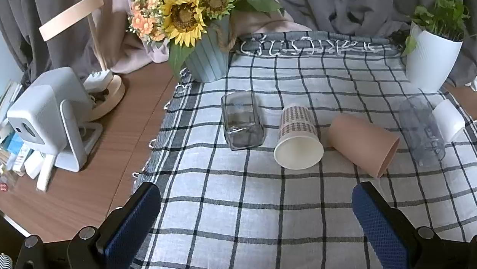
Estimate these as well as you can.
**Looking from the checked cloth seen at <247, 235> in the image, is the tan cup seen at <369, 146> up or down? Return JSON.**
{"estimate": "up"}

**Which horizontal direction in the frame leads the white cup seen at <450, 122> to the tan cup seen at <369, 146>? Return JSON.**
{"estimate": "left"}

**So in this shot, is the white cup seen at <450, 122> right or left of the patterned paper cup seen at <300, 150>? Return JSON.**
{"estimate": "right"}

**In terms of the image's left and right, which way does the checked cloth seen at <247, 235> go to reach the white cup seen at <450, 122>? Return JSON.**
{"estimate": "right"}

**For grasp planning: is the width of the patterned paper cup seen at <300, 150> less than 100 mm? Return JSON.**
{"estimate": true}

**Vertically in the image, from the patterned paper cup seen at <300, 150> to the checked cloth seen at <247, 235>: up or down? Return JSON.**
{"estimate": "down"}

**As seen in the frame, should the checked cloth seen at <247, 235> be carried up or down to reach the white cup seen at <450, 122>? Return JSON.**
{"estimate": "up"}

